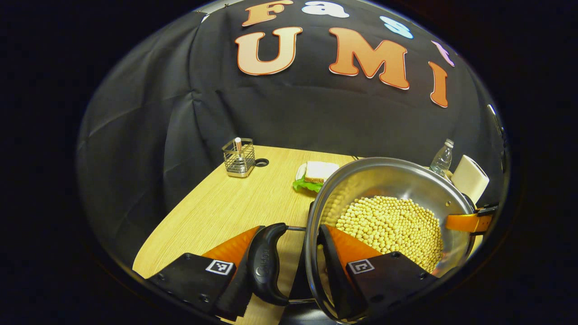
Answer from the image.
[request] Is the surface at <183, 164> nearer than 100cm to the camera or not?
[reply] Yes.
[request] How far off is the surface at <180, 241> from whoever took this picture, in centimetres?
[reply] 20.6cm.
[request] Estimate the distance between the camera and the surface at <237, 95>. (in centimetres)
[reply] 56.7cm or so.
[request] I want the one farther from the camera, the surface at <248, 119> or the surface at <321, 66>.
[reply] The more distant is the surface at <248, 119>.
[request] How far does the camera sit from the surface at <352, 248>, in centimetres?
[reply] 7.8cm.
